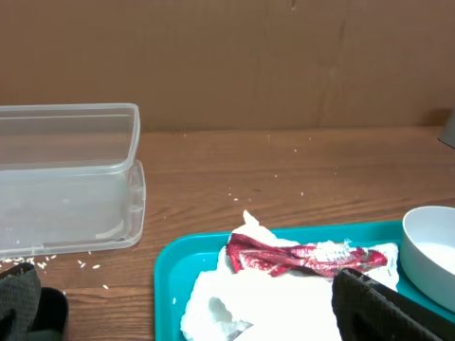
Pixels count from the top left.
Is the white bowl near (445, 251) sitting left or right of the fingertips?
right
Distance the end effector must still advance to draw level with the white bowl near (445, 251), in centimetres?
18.5 cm
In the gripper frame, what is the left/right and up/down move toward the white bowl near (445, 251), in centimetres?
27.5 cm right and 14.8 cm down
